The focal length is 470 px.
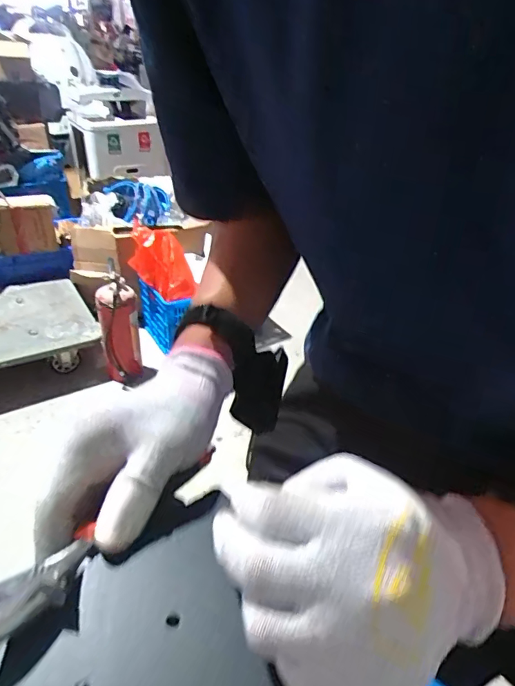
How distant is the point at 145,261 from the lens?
184.5cm

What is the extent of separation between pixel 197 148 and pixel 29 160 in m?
2.583

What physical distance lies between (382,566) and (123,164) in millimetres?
2676

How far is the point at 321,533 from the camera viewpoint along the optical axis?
7.20 inches

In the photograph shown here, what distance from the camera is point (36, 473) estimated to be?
61.91 inches

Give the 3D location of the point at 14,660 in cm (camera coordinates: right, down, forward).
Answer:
(-10.0, 13.0, 19.4)

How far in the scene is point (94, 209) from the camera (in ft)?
7.078

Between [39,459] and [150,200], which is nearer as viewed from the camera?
[39,459]

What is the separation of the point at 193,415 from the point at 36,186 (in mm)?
2623

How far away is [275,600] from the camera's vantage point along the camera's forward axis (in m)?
0.182

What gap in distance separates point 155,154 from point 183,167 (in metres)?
2.477

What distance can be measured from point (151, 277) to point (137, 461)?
168.4 cm

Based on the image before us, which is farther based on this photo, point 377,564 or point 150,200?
point 150,200

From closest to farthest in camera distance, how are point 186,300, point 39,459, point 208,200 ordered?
point 208,200, point 39,459, point 186,300

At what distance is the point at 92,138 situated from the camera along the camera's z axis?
2586 mm

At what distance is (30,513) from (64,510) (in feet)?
4.869

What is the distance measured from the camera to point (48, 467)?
160.3cm

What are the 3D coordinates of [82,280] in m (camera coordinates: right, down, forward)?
(-0.742, -0.265, 2.012)

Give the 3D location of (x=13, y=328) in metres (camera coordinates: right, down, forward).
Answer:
(-0.889, -0.052, 1.729)

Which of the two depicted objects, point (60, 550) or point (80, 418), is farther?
point (80, 418)

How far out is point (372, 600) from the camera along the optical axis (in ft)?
0.566

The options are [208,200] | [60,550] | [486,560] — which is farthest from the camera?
[208,200]

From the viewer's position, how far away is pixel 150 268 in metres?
1.859
